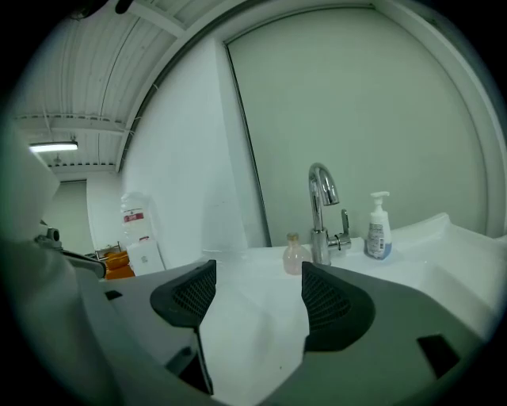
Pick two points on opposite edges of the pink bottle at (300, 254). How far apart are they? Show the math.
True size ≈ 7.3 cm
Edge pixels: (283, 254), (310, 254)
Size in pixels = 310 − 283 = 27 px
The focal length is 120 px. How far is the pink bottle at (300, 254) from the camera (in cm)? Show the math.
Distance from the camera = focal length × true size / size in pixels = 120 × 7.3 / 27 = 32.4 cm
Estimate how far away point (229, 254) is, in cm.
45.9
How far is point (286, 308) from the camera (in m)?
0.22
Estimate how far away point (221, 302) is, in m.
0.27
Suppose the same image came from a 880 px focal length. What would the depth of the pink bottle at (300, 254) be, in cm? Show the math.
Distance from the camera = focal length × true size / size in pixels = 880 × 7.3 / 27 = 237.9 cm
